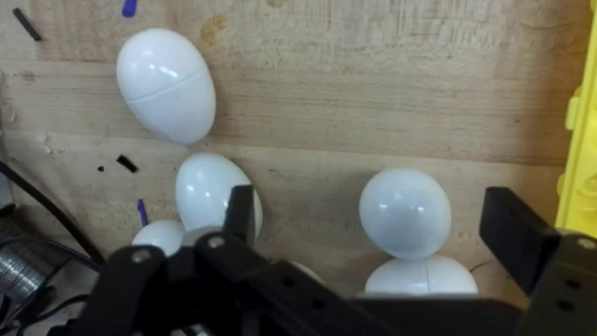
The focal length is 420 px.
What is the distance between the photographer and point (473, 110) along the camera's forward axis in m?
0.226

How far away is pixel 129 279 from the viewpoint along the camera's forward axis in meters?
0.097

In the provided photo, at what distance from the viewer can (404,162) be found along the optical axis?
0.244 meters

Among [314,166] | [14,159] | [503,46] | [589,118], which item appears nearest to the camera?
[589,118]

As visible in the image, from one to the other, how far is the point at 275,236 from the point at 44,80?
0.173 m

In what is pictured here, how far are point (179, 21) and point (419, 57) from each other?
130 mm

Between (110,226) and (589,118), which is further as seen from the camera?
(110,226)

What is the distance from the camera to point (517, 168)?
0.235m

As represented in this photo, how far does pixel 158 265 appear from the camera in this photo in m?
0.103

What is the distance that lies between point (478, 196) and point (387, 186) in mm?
66

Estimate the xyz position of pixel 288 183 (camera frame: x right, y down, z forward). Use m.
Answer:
(-0.006, 0.010, 0.260)

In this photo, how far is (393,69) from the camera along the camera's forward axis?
0.223 metres

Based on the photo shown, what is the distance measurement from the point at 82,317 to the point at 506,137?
0.216 metres

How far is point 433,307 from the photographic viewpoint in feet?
0.309

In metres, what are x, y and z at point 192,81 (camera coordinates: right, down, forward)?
(-0.053, -0.044, 0.211)

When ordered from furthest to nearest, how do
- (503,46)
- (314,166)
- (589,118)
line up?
(314,166) > (503,46) > (589,118)

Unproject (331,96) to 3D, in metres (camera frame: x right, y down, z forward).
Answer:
(0.018, -0.040, 0.234)

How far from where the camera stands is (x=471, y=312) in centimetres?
9.3

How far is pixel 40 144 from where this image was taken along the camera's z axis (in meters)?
0.276

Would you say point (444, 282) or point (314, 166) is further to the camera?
point (314, 166)

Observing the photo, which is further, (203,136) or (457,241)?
(457,241)

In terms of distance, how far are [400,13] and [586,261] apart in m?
0.146

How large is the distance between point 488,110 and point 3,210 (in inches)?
11.97
